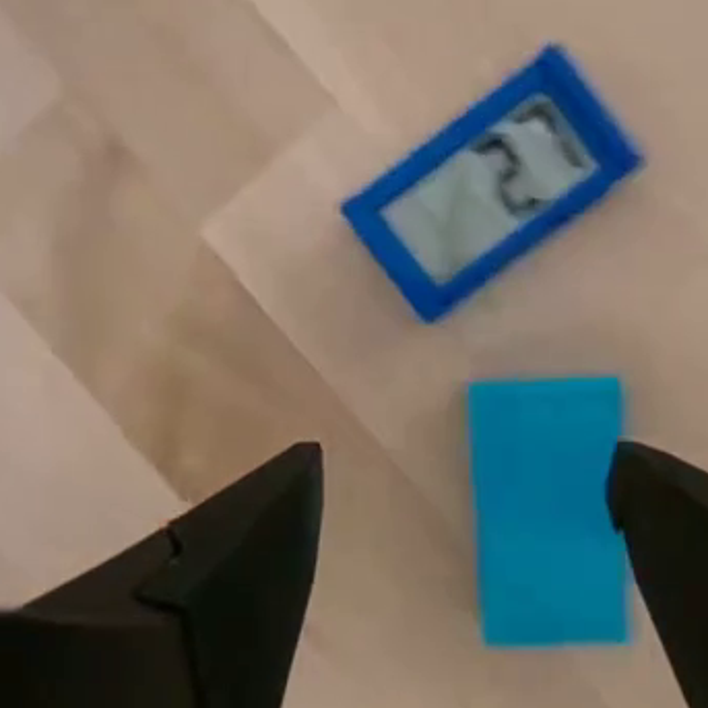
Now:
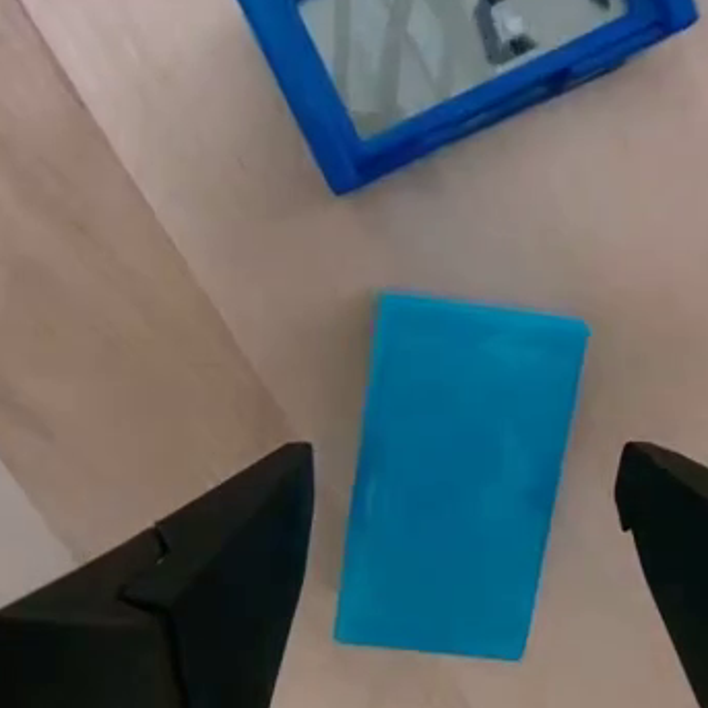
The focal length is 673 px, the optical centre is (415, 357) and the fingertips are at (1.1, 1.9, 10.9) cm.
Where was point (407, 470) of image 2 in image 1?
[512, 507]
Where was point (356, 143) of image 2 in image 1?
[434, 289]
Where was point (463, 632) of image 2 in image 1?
[577, 627]
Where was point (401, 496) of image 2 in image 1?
[511, 526]
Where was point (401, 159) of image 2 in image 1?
[465, 293]
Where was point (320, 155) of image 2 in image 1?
[413, 301]
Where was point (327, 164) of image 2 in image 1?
[418, 305]
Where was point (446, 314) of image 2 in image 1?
[520, 390]
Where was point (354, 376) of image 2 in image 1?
[460, 449]
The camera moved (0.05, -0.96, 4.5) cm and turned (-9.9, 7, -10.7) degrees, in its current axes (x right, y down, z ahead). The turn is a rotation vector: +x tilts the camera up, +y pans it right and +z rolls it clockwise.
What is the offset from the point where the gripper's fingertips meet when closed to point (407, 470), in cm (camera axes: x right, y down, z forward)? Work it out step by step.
Match in image 1: (512, 507)
Lens distortion: small
With the camera's turn undone = (512, 507) rotated by (9.9, -7, 10.7) degrees = (410, 395)
Parallax in y = 395 - 470 = -75 px
Pixels from centre = 395 - 357 = 38 px
Depth = (focal length * move down - pixels from centre * move ahead) / parallax = (673 * (-0.96) - 38 * 4.5) / (-75) = (-646.08 - 171) / (-75) = -817.08 / (-75) = 10.9 cm
Right of the camera = (x - centre x) * depth / focal length = (407 - 415) * 10.9 / 673 = -0.1 cm
Down from the camera = (y - centre y) * depth / focal length = (470 - 357) * 10.9 / 673 = 1.8 cm
Offset = (right, down, depth) - fingertips = (-0.1, 1.8, 10.9) - (1.1, 1.9, 10.9) = (-1.2, -0.1, 0.0) cm
Would the fingertips close on that exact spot? yes
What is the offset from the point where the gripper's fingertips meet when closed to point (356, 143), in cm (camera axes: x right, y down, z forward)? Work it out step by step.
Match in image 1: (434, 289)
Lens distortion: small
With the camera's turn undone = (434, 289) rotated by (9.9, -7, 10.7) degrees = (375, 166)
Parallax in y = 166 - 143 = 23 px
Pixels from centre = 166 - 357 = -191 px
Depth = (focal length * move down - pixels from centre * move ahead) / parallax = (673 * (-0.96) - (-191) * 4.5) / 23 = (-646.08 - (-859.5)) / 23 = 213.42 / 23 = 9.3 cm
Right of the camera = (x - centre x) * depth / focal length = (356 - 415) * 9.3 / 673 = -0.8 cm
Down from the camera = (y - centre y) * depth / focal length = (143 - 357) * 9.3 / 673 = -3.0 cm
Offset = (right, down, depth) - fingertips = (-0.8, -3.0, 9.3) - (1.1, 1.9, 10.9) = (-1.9, -4.9, -1.6) cm
Would the fingertips close on that exact spot? no
